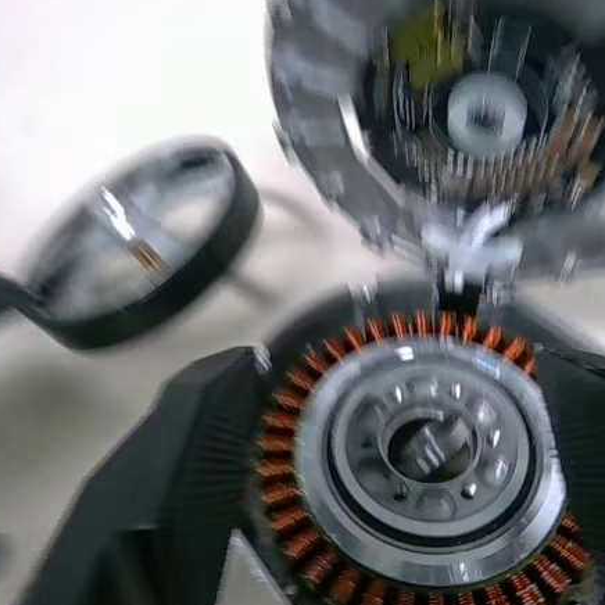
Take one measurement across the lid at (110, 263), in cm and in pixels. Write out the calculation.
Actual size ≈ 7.6 cm
Edge pixels: (36, 313), (246, 173)
Size in the image = sqrt((246 - 36)^2 + (313 - 173)^2) = 252 px
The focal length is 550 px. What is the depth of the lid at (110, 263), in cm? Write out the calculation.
Distance from the camera = focal length * actual size / size in the image = 550 * 7.6 / 252 = 16.6 cm
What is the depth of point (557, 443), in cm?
9.7
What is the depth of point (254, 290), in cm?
19.0
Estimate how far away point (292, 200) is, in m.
0.219
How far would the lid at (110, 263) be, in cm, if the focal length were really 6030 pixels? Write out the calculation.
Distance from the camera = focal length * actual size / size in the image = 6030 * 7.6 / 252 = 181.9 cm
